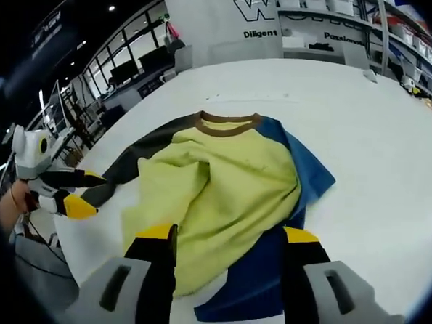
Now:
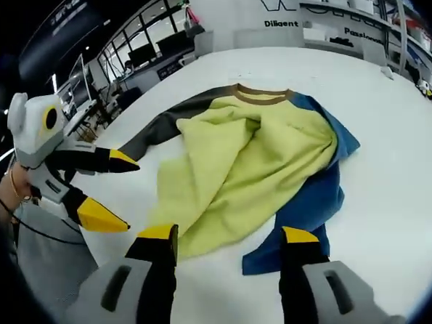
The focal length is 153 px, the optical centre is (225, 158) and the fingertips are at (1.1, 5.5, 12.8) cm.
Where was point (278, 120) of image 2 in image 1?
[237, 159]
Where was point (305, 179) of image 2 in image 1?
[260, 234]
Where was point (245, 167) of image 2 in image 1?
[198, 219]
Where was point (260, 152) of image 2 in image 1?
[214, 201]
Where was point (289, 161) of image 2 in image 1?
[242, 215]
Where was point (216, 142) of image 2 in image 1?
[168, 189]
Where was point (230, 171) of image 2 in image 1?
[182, 224]
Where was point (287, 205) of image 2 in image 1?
[239, 260]
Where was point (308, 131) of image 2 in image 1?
[271, 172]
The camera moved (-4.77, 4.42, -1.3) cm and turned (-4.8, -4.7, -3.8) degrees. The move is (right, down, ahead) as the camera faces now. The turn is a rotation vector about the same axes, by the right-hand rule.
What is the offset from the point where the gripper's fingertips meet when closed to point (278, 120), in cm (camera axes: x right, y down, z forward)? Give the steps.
Match in image 1: (237, 159)
Lens distortion: too large to triangulate
Depth by eye: about 18.7 cm
Right of the camera: about 6.9 cm
Down from the camera: about -5.0 cm
Offset = (right, down, depth) - fingertips = (6.9, -5.0, 18.7) - (1.1, 5.5, 12.8) = (5.8, -10.5, 5.9) cm
Between the fingers? no
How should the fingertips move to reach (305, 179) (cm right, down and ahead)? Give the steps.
Match in image 1: (260, 234)
Lens distortion: too large to triangulate
Depth by eye: about 15.7 cm
Right of the camera: about 9.2 cm
Down from the camera: about 2.4 cm
Offset = (right, down, depth) - fingertips = (9.2, 2.4, 15.7) - (1.1, 5.5, 12.8) = (8.1, -3.1, 2.9) cm
Between the fingers? no
